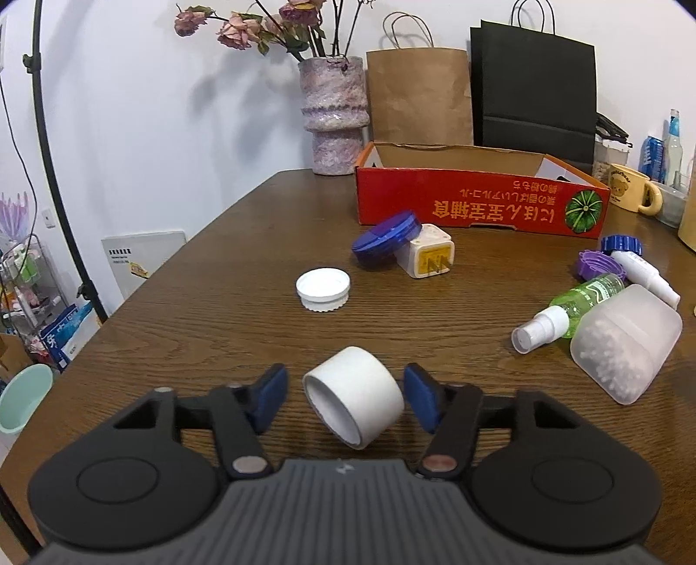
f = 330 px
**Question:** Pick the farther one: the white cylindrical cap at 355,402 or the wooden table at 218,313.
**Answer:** the wooden table

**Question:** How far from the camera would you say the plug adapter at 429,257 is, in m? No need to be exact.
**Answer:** 0.26 m

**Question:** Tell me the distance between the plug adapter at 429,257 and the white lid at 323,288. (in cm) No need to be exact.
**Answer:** 9 cm

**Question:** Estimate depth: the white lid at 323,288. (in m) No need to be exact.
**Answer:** 0.24 m

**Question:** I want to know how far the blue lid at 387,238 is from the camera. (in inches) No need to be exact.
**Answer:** 10 in

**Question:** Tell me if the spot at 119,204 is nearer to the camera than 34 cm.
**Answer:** no

